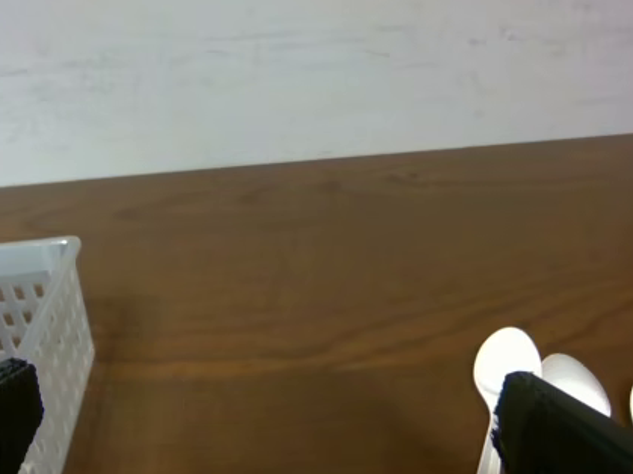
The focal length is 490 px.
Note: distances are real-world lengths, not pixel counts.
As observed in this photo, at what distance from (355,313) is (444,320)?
63 mm

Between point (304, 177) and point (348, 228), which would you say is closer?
point (348, 228)

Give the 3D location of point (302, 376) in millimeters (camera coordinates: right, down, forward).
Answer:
(-9, 89, 316)

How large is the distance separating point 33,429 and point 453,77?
57.9 cm

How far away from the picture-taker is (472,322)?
359mm

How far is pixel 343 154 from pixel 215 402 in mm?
388

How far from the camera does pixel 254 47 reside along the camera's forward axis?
0.528 m

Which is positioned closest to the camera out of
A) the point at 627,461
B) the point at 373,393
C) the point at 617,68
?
the point at 627,461

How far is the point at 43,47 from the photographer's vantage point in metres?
0.491

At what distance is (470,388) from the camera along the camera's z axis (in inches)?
12.17

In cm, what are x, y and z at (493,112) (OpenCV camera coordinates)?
(21.2, -15.1, 61.3)

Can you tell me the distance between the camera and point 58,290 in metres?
0.260

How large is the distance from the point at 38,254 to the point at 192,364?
0.122 m

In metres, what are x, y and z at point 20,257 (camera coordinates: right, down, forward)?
(-0.186, 0.013, 0.290)

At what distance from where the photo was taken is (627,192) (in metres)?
0.524

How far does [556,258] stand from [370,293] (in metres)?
0.161

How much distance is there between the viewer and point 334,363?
32.6 centimetres

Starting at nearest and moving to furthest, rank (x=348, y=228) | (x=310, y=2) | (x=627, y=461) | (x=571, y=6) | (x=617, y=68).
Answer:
(x=627, y=461)
(x=348, y=228)
(x=310, y=2)
(x=571, y=6)
(x=617, y=68)

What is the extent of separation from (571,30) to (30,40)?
59.5cm

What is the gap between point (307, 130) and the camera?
23.20 inches

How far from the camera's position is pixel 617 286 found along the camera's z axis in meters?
0.394

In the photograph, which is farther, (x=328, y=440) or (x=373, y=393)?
(x=373, y=393)

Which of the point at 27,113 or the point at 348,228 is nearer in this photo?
the point at 348,228
